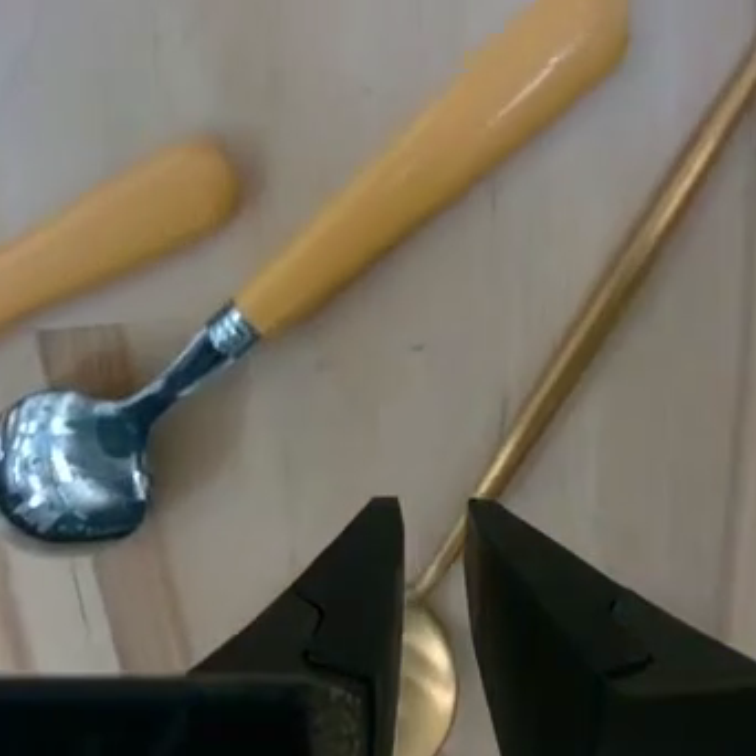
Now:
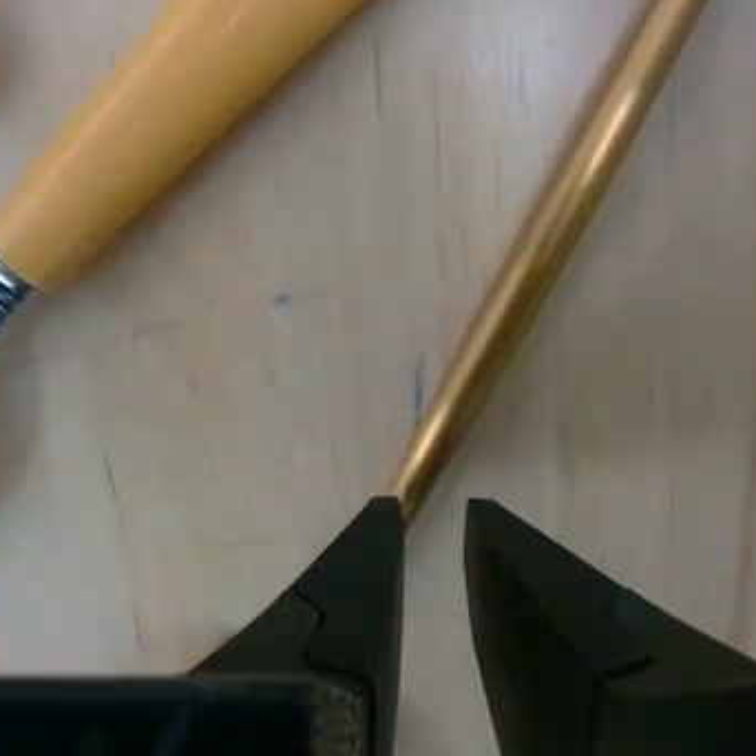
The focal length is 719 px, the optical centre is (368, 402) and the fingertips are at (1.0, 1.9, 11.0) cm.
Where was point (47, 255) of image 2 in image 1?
[273, 313]
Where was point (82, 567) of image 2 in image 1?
[261, 525]
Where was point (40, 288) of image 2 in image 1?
[265, 334]
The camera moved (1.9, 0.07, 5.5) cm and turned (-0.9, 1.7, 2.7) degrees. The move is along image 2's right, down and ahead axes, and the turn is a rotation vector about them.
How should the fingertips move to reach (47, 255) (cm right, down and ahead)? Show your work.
Same point in image 1: (273, 313)
Lens distortion: small
Without the rotation = (273, 313) rotated by (0.9, -1.7, -2.7) degrees = (247, 306)
Disparity in x = 247 - 47 = 200 px
Pixels from centre = 247 - 368 = -121 px
Depth = (focal length * move right - pixels from centre * move ahead) / disparity = (719 * 1.9 - (-121) * 5.5) / 200 = (1366.1 - (-665.5)) / 200 = 2031.6 / 200 = 10.2 cm
Right of the camera = (x - centre x) * depth / focal length = (47 - 368) * 10.2 / 719 = -4.6 cm
Down from the camera = (y - centre y) * depth / focal length = (255 - 402) * 10.2 / 719 = -2.1 cm
From the fingertips = (right, down, depth) - fingertips = (-4.6, -2.1, 10.2) - (1.0, 1.9, 11.0) = (-5.6, -4.0, -0.8) cm
Would closing now pinch that exact spot? no
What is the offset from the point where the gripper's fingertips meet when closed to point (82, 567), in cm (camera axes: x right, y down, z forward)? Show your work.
Same point in image 1: (261, 525)
Lens distortion: small
Without the rotation = (261, 525) rotated by (0.9, -1.7, -2.7) degrees = (245, 519)
Disparity in x = 245 - 82 = 163 px
Pixels from centre = 245 - 368 = -123 px
Depth = (focal length * move right - pixels from centre * move ahead) / disparity = (719 * 1.9 - (-123) * 5.5) / 163 = (1366.1 - (-676.5)) / 163 = 2042.6 / 163 = 12.5 cm
Right of the camera = (x - centre x) * depth / focal length = (82 - 368) * 12.5 / 719 = -5.0 cm
Down from the camera = (y - centre y) * depth / focal length = (567 - 402) * 12.5 / 719 = 2.9 cm
From the fingertips = (right, down, depth) - fingertips = (-5.0, 2.9, 12.5) - (1.0, 1.9, 11.0) = (-6.0, 1.0, 1.5) cm
Would closing now pinch that exact spot? no
